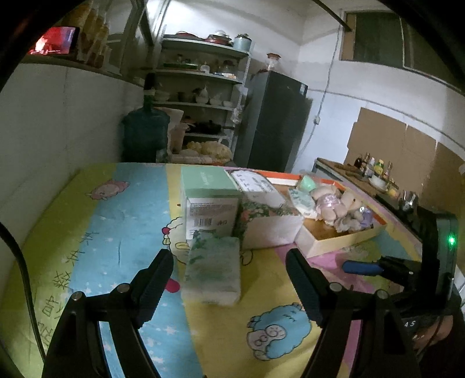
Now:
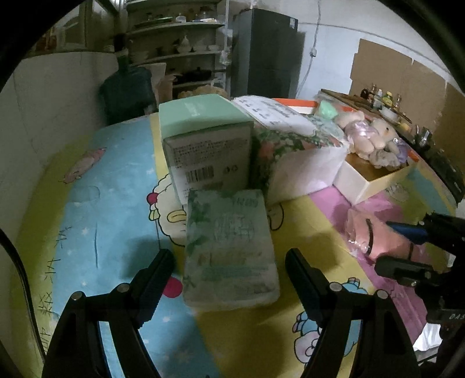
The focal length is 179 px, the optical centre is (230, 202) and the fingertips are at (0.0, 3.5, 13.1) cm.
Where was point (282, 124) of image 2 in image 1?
[260, 198]
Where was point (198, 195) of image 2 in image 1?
[201, 234]
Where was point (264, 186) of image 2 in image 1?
[241, 236]
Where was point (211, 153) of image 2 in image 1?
[212, 210]
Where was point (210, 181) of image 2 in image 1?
[208, 227]
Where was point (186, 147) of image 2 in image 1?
[198, 204]
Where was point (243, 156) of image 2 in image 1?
[232, 216]
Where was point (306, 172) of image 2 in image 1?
[270, 232]
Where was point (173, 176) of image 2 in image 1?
[186, 220]
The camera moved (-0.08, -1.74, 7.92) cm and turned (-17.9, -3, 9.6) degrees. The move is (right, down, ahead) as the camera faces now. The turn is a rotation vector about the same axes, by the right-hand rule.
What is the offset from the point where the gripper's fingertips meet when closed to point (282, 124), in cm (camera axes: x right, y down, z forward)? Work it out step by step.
In image 1: (260, 198)
Lens distortion: too large to triangulate
Estimated depth ≈ 13.5 cm
Right of the camera ≈ 4.4 cm
Down from the camera ≈ -6.6 cm
Offset = (right, down, depth) − fingertips = (4.4, -6.6, 13.5) − (0.0, 3.5, 13.1) = (4.4, -10.1, 0.4) cm
If I closed now, would that point be between the fingertips? no
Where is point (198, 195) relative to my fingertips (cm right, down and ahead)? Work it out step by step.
In image 1: (201, 234)
Lens distortion: too large to triangulate
Estimated depth ≈ 11.6 cm
Right of the camera = (x − centre x) × depth / focal length = (198 − 230) × 11.6 / 179 = -2.1 cm
Down from the camera = (y − centre y) × depth / focal length = (195 − 202) × 11.6 / 179 = -0.5 cm
Offset = (right, down, depth) − fingertips = (-2.1, -0.5, 11.6) − (0.0, 3.5, 13.1) = (-2.1, -4.0, -1.5) cm
If I closed now, would that point be between the fingertips? no
